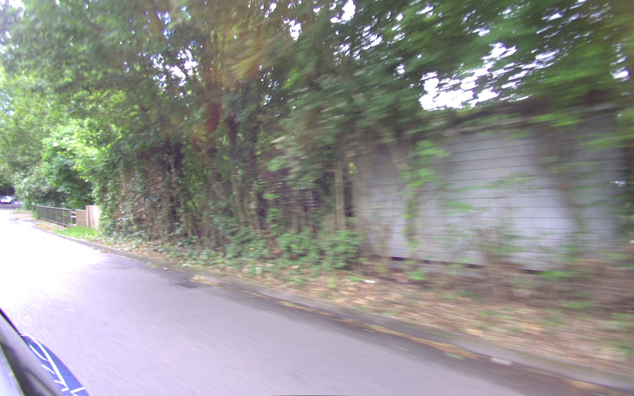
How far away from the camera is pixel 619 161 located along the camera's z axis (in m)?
3.22

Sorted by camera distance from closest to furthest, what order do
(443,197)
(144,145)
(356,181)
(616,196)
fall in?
(616,196), (443,197), (356,181), (144,145)

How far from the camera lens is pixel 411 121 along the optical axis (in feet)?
15.1

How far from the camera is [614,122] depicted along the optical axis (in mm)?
3162

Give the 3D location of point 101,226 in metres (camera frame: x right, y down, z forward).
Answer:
(-8.52, 1.17, 13.35)

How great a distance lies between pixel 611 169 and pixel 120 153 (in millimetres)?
11894

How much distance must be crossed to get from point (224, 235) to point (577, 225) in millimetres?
6797

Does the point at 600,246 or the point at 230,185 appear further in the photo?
the point at 230,185

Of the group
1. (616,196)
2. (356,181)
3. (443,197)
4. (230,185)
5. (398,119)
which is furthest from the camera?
(230,185)

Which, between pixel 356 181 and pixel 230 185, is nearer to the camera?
pixel 356 181

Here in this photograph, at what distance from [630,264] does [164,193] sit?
937 cm

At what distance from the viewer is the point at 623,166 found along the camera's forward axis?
3378 millimetres

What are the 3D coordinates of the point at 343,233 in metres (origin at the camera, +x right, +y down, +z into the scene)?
(0.51, 0.57, 5.34)

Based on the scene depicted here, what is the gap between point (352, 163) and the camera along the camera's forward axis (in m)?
5.06

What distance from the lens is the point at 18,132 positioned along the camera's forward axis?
3027cm

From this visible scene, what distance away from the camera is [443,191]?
4022 millimetres

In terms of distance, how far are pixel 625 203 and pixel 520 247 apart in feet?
4.41

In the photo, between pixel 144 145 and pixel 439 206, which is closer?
pixel 439 206

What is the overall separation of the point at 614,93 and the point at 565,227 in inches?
61.7

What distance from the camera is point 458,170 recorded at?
4122 mm

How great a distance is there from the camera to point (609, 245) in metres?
3.33

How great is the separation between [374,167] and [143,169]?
763 centimetres

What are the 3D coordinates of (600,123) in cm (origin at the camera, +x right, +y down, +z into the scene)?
(282, -70, 322)
